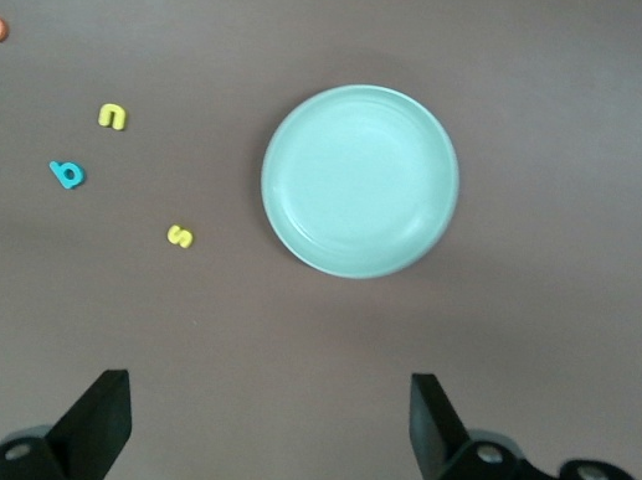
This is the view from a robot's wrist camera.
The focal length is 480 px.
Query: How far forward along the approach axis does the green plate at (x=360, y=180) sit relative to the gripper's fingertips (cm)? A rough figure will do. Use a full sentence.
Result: To be level with the green plate at (x=360, y=180), the gripper must still advance 35 cm.
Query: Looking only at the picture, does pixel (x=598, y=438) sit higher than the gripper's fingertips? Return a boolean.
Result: False.
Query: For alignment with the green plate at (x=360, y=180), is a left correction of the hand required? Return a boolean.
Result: False
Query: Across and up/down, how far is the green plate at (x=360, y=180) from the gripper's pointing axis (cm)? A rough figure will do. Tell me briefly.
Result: It's 7 cm to the right and 5 cm up.
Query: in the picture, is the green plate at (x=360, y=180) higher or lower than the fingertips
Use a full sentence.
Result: The green plate at (x=360, y=180) is higher in the picture.
